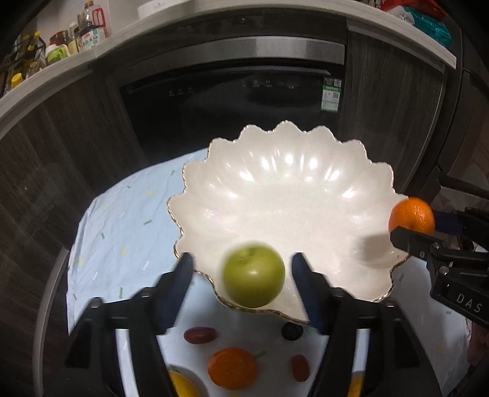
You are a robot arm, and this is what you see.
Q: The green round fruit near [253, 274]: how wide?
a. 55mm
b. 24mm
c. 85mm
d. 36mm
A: d
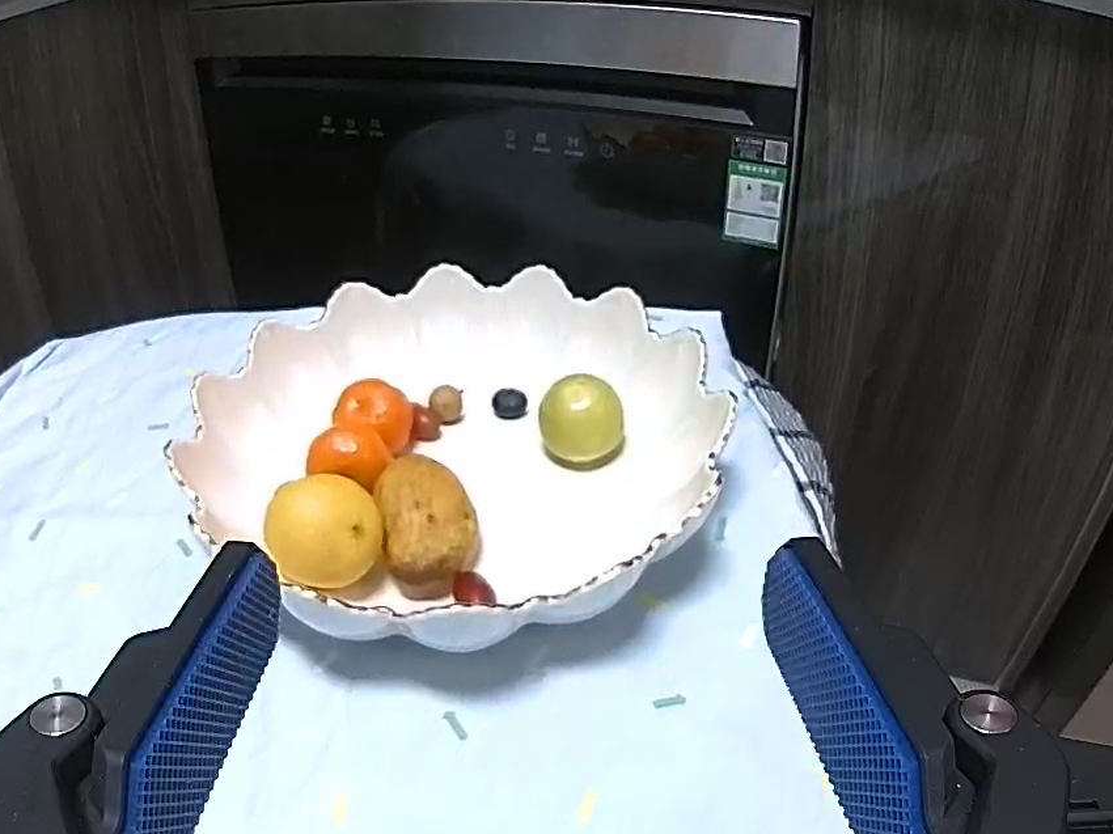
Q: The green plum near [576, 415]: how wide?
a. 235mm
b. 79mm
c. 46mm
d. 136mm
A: c
